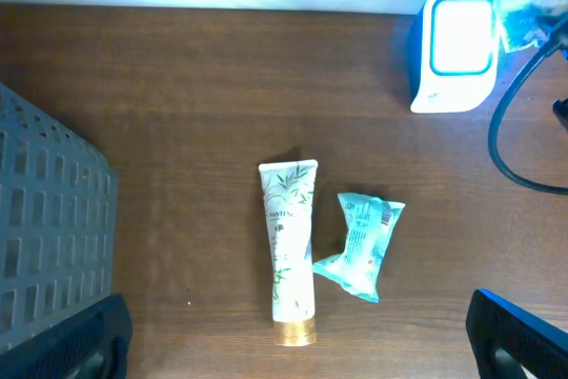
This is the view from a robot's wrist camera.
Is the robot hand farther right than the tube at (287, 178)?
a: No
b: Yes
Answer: b
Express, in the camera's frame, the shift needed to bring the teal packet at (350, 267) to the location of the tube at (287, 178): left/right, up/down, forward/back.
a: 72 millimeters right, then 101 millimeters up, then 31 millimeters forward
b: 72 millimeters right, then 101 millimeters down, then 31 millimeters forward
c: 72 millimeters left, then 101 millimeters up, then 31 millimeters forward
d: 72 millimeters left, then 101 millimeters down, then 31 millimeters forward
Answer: c
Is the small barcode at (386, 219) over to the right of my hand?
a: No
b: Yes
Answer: b
